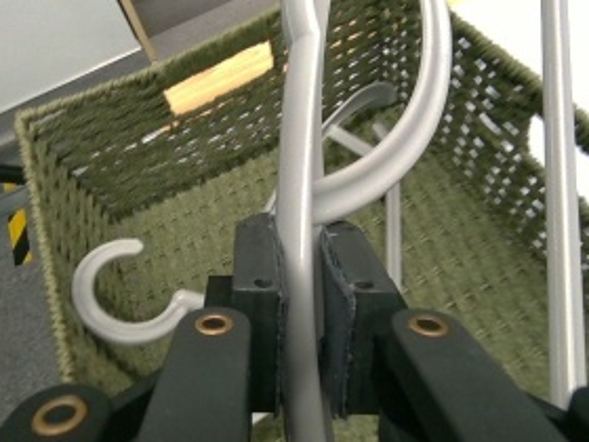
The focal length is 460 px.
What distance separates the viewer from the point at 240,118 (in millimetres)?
346

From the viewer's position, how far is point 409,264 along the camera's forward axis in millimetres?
312

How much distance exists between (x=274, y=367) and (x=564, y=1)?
0.598ft

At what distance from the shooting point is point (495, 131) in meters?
0.278

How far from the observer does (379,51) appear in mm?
356

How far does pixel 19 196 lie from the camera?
1.206m

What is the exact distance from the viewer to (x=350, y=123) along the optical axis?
37.2 centimetres

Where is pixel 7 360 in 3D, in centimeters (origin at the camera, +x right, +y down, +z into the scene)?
(-64.5, 31.5, 95.6)

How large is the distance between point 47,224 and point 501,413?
231mm

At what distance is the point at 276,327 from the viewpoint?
3.11 inches

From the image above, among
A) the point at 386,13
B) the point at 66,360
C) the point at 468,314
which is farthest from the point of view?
the point at 386,13

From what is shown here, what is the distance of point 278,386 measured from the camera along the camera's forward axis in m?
0.081

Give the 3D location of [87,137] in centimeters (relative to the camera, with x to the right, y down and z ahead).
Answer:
(-14.1, -5.7, 29.8)

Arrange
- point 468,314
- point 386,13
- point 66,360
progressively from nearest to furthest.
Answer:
point 66,360 → point 468,314 → point 386,13

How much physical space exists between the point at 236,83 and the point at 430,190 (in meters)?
0.162

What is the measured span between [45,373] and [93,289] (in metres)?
0.874

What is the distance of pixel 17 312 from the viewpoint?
3.336 ft

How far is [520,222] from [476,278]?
0.144 feet

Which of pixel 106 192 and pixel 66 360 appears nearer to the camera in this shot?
pixel 66 360

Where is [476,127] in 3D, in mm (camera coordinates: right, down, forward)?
(111, -58, 295)

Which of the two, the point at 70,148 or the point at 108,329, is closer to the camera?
the point at 108,329

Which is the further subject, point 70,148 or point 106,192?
point 106,192

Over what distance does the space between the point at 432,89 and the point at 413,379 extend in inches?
3.68
